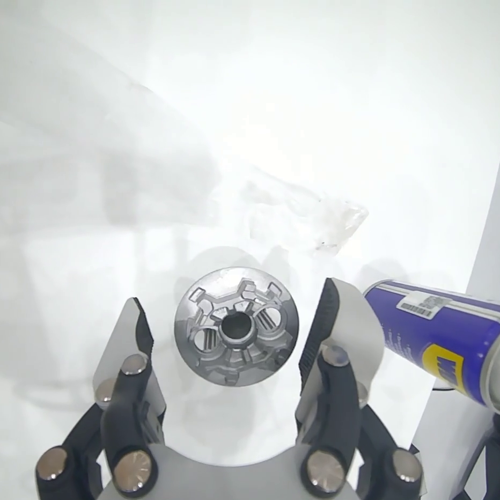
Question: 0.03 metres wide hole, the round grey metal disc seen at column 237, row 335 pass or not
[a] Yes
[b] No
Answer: b

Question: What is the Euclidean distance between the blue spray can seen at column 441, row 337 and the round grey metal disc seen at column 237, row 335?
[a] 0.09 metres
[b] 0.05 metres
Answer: a

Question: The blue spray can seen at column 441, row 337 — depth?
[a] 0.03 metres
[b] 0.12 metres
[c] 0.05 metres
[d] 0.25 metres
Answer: b

